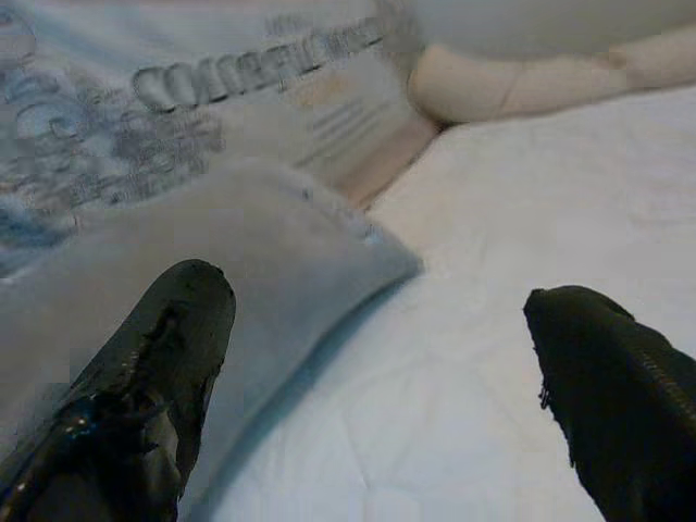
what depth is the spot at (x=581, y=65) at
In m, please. 0.959 m
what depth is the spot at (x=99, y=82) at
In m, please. 0.475 m
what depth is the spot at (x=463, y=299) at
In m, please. 0.435 m
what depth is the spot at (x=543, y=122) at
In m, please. 0.891 m
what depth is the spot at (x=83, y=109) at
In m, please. 0.454 m
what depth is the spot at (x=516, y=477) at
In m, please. 0.261 m
